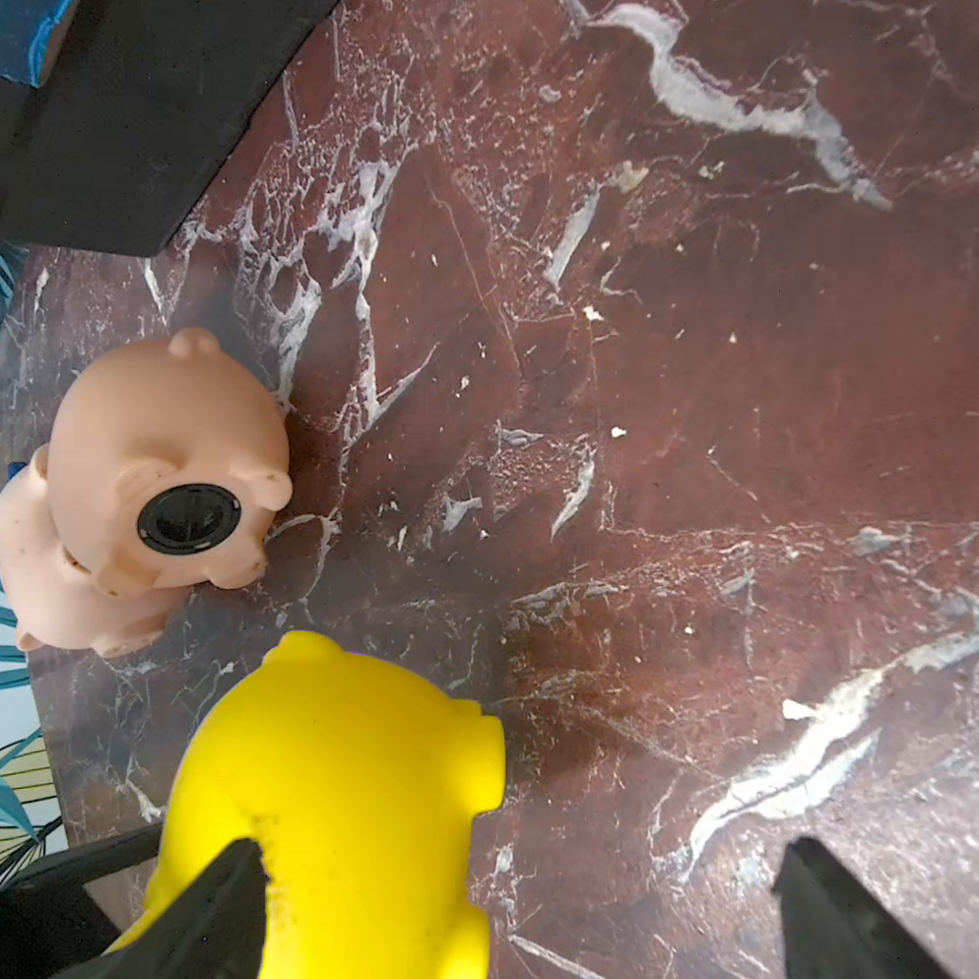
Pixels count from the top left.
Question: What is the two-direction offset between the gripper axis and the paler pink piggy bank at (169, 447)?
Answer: The in-plane displacement from the gripper axis to the paler pink piggy bank at (169, 447) amounts to 14.9 cm to the left and 2.1 cm down.

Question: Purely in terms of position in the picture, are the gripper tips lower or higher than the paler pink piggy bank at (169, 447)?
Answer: The gripper tips are lower in the picture.

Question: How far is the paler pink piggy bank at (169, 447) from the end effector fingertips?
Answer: About 24.7 cm from the paler pink piggy bank at (169, 447).

